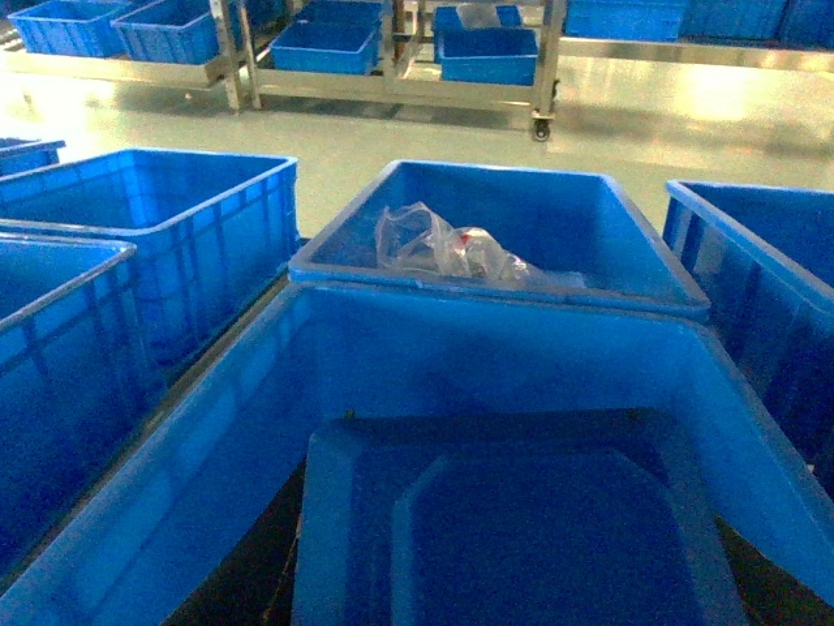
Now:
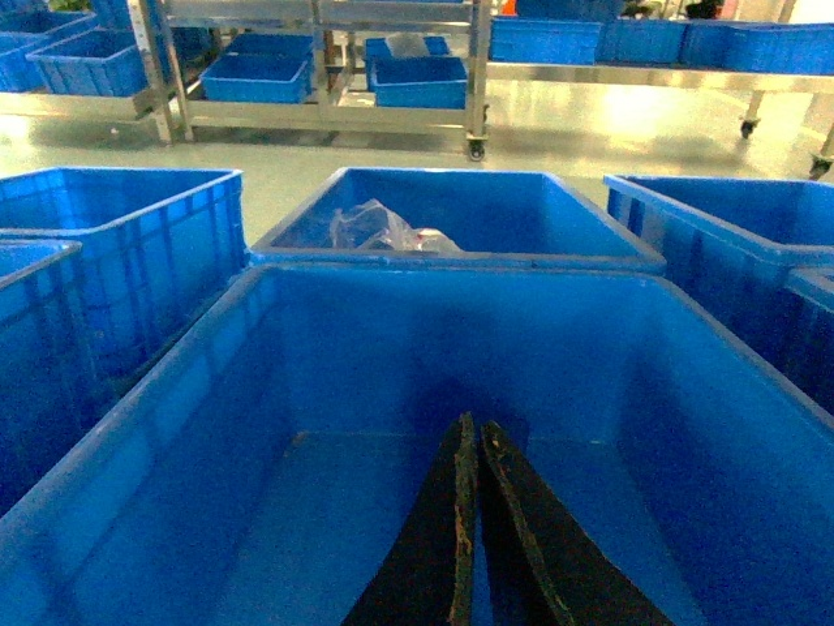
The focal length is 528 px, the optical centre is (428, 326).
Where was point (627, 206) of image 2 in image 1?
[686, 221]
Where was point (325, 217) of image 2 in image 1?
[372, 215]
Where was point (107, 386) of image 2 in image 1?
[156, 377]
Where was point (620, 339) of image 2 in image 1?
[652, 383]
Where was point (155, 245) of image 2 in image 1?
[208, 240]
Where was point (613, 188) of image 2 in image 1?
[674, 197]
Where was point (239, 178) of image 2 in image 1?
[294, 166]
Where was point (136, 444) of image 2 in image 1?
[158, 484]
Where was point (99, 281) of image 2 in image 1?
[153, 277]
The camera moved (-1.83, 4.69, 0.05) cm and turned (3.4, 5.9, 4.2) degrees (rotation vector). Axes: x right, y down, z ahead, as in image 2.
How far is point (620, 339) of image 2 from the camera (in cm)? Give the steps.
In image 1: (652, 383)
Lens distortion: small
Without the rotation = (652, 383) rotated by (-3.4, -5.9, -4.2) degrees = (596, 398)
Disparity in y = 398 − 339 = 59 px
Pixels from centre = 398 − 326 = 72 px
Depth = (focal length × move down − pixels from centre × move ahead) ÷ disparity = (528 × 4.69 − 72 × 0.05) ÷ 59 = (2476.32 − 3.6) ÷ 59 = 2472.72 ÷ 59 = 41.9 cm
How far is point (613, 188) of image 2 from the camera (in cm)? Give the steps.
In image 1: (674, 197)
Lens distortion: small
Without the rotation = (674, 197) rotated by (-3.4, -5.9, -4.2) degrees = (600, 219)
Disparity in y = 219 − 188 = 31 px
Pixels from centre = 219 − 326 = -107 px
Depth = (focal length × move down − pixels from centre × move ahead) ÷ disparity = (528 × 4.69 − (-107) × 0.05) ÷ 31 = (2476.32 − (-5.35)) ÷ 31 = 2481.67 ÷ 31 = 80.1 cm
